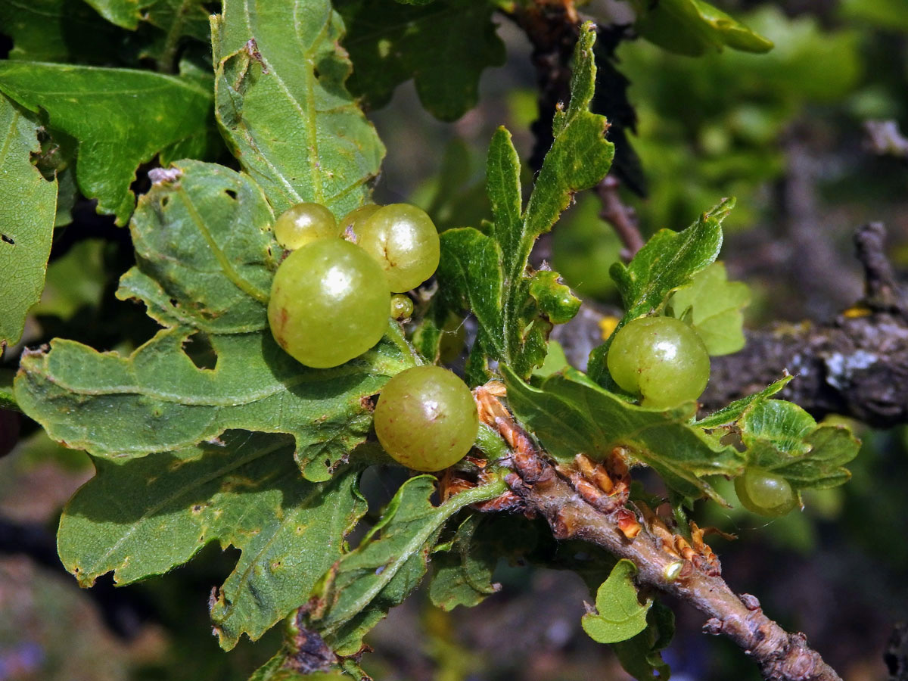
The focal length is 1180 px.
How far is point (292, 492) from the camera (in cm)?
11.5
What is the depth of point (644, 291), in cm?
11.4
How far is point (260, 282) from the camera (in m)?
0.105
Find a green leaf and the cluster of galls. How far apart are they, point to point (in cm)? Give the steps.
Green leaf: at (234, 330), depth ~ 10.6 cm
Cluster of galls: at (357, 318), depth ~ 10.1 cm
Gap across the image ~ 1.1 cm
Depth gap = 10.6 - 10.1 = 0.5 cm
Straight-line distance = sqrt(gap across the image**2 + depth gap**2) = sqrt(1.1**2 + 0.5**2) = 1.2 cm
